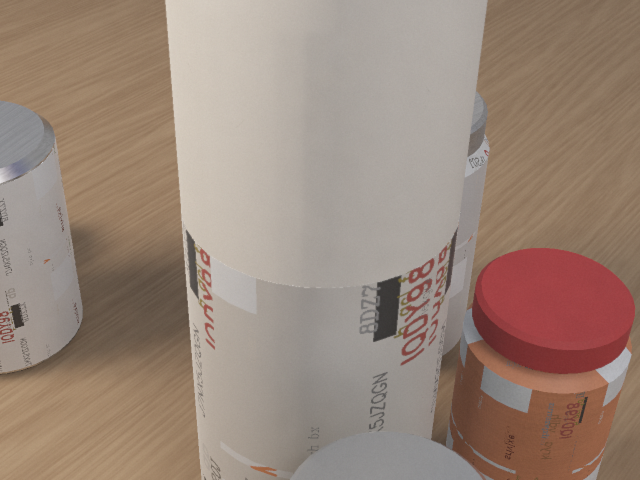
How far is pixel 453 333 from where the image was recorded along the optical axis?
47.2 centimetres

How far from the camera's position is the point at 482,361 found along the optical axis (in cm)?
35.4

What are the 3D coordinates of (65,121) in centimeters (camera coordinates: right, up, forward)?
(-16.9, 7.8, 65.7)

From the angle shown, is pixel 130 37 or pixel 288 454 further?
pixel 130 37

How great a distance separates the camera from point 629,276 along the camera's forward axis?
537 millimetres

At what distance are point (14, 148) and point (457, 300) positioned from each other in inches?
8.20

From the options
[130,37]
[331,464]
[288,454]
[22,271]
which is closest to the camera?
[331,464]

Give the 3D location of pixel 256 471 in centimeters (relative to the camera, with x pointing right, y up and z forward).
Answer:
(-2.1, -7.8, 33.2)

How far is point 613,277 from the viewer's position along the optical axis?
36.3cm

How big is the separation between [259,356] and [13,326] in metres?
0.19

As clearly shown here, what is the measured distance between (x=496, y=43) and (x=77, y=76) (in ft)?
1.04

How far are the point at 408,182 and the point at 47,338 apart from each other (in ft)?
0.84

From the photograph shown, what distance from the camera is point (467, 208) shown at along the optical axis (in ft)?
1.40

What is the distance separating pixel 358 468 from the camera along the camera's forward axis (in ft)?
0.91

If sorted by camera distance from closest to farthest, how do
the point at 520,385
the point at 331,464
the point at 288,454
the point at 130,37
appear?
the point at 331,464 → the point at 288,454 → the point at 520,385 → the point at 130,37

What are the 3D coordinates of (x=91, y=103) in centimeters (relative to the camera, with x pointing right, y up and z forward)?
(-15.6, 9.3, 67.7)

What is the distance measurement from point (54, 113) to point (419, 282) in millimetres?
438

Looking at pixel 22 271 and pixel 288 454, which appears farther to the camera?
pixel 22 271

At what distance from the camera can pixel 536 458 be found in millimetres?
363

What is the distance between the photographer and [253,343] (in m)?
0.30

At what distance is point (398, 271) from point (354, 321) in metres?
0.02

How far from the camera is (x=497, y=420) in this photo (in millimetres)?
360

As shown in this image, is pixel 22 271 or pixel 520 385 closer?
pixel 520 385
